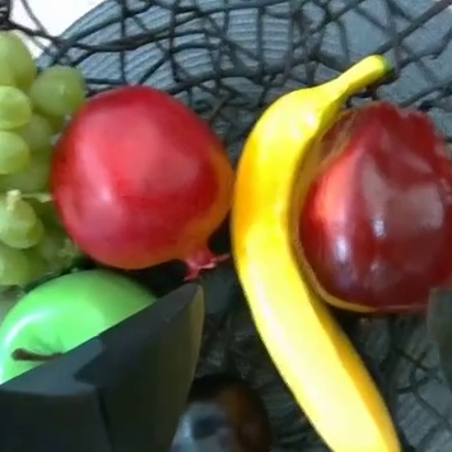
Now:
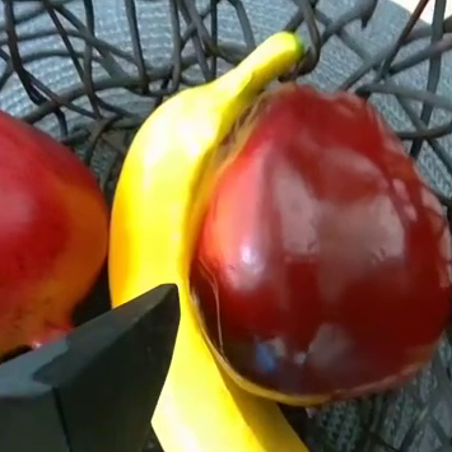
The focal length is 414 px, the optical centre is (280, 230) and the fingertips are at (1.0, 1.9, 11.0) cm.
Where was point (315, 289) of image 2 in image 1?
[381, 245]
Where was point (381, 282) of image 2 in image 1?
[424, 244]
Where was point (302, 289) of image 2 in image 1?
[373, 245]
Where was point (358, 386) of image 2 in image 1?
[396, 305]
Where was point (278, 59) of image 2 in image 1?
[369, 75]
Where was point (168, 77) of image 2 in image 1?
[280, 72]
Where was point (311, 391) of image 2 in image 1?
[367, 304]
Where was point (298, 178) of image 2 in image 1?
[377, 171]
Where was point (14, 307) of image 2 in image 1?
[185, 233]
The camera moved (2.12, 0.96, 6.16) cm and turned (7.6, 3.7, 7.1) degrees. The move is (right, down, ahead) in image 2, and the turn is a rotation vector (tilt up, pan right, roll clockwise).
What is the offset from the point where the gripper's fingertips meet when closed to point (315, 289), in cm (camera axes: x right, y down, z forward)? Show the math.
Match in image 1: (381, 245)
Lens distortion: small
Without the rotation = (381, 245) rotated by (-7.6, -3.7, -7.1) degrees = (359, 289)
Parallax in x = 359 - 315 = 44 px
Pixels from centre = 359 - 280 = 79 px
Depth = (focal length × move right - pixels from centre × move ahead) / parallax = (414 × 2.12 - 79 × 6.16) / 44 = (877.68 - 486.64) / 44 = 391.04 / 44 = 8.9 cm
Right of the camera = (x - centre x) × depth / focal length = (315 - 280) × 8.9 / 414 = 0.8 cm
Down from the camera = (y - centre y) × depth / focal length = (289 - 230) × 8.9 / 414 = 1.3 cm
Offset = (right, down, depth) - fingertips = (0.8, 1.3, 8.9) - (1.0, 1.9, 11.0) = (-0.2, -0.6, -2.1) cm
Between the fingers? maybe
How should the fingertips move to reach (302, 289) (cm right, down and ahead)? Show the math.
Match in image 1: (373, 245)
Lens distortion: small
Without the rotation = (373, 245) rotated by (-7.6, -3.7, -7.1) degrees = (351, 290)
Parallax in x = 351 - 302 = 49 px
Pixels from centre = 351 - 280 = 71 px
Depth = (focal length × move right - pixels from centre × move ahead) / parallax = (414 × 2.12 - 71 × 6.16) / 49 = (877.68 - 437.36) / 49 = 440.32 / 49 = 9.0 cm
Right of the camera = (x - centre x) × depth / focal length = (302 - 280) × 9.0 / 414 = 0.5 cm
Down from the camera = (y - centre y) × depth / focal length = (289 - 230) × 9.0 / 414 = 1.3 cm
Offset = (right, down, depth) - fingertips = (0.5, 1.3, 9.0) - (1.0, 1.9, 11.0) = (-0.5, -0.6, -2.0) cm
Between the fingers? maybe
